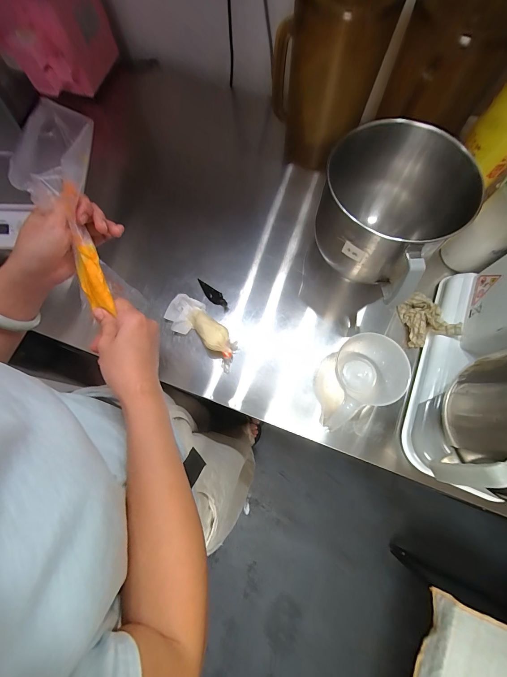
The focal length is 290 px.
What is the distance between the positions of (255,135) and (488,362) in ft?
3.49

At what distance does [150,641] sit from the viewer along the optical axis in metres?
0.21

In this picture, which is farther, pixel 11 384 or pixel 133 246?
pixel 133 246

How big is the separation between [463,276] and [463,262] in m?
0.05

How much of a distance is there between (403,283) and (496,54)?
16.30 inches

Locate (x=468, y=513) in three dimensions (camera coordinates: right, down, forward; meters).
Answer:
(0.874, 0.712, 1.185)

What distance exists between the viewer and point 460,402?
1.464 ft

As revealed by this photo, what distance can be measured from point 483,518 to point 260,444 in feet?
3.15

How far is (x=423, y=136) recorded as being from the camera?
0.48m

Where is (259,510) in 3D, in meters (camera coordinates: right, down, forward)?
(0.026, 0.750, 1.269)

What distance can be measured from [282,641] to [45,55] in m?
2.07

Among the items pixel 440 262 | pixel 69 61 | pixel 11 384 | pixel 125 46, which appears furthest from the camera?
pixel 125 46

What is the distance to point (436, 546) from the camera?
1.18 metres

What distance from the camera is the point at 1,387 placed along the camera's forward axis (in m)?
0.23

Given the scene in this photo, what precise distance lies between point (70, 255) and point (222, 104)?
1027 millimetres

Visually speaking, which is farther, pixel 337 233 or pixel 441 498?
pixel 441 498

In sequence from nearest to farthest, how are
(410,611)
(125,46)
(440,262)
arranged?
1. (440,262)
2. (125,46)
3. (410,611)

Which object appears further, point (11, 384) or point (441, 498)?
point (441, 498)

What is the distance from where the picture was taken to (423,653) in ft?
2.70

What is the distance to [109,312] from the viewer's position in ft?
1.08

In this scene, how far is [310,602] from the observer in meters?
1.19

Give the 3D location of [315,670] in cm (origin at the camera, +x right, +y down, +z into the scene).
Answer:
(24.5, 130.3, 114.3)

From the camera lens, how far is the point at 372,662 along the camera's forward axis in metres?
1.12
